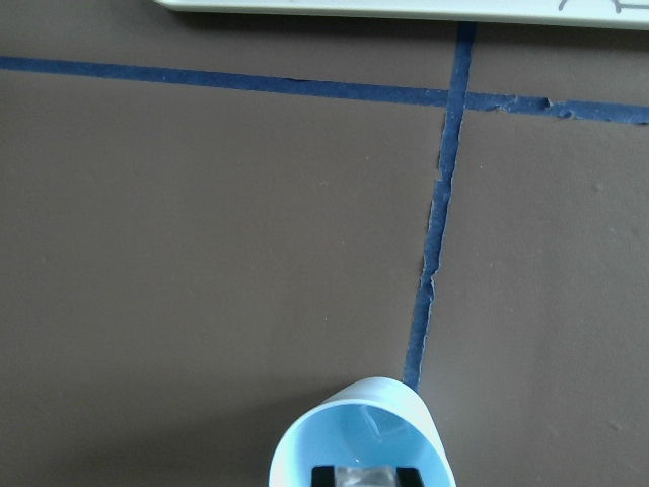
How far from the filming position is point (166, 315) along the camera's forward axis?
0.996 ft

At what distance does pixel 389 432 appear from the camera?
264 millimetres

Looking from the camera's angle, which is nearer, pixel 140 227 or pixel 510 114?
pixel 510 114

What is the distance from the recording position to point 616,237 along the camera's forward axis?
0.25 meters

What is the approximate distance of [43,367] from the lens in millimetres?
323

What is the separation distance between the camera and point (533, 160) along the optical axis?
0.26 metres

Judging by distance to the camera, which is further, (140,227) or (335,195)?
(140,227)

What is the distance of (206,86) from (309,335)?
172 mm

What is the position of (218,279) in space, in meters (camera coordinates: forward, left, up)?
(0.296, 0.068, -0.024)

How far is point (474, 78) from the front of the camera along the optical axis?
0.27 metres

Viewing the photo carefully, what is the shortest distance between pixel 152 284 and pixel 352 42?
0.20 m

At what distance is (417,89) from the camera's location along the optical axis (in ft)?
0.89

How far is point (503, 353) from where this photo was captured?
0.844 feet

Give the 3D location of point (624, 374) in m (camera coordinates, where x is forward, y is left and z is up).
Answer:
(0.244, -0.156, -0.069)

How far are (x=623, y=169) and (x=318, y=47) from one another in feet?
0.61

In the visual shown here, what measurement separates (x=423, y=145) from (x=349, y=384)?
14.6 centimetres

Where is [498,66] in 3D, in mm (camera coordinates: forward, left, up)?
(263, -97, 98)

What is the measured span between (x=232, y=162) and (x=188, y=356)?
0.13 m

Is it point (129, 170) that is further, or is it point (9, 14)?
point (9, 14)

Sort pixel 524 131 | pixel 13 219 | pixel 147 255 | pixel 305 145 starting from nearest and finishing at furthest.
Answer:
pixel 524 131 < pixel 305 145 < pixel 147 255 < pixel 13 219

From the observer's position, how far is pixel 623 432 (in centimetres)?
24.3

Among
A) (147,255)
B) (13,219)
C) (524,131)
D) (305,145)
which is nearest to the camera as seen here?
(524,131)

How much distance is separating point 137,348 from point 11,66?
225 mm
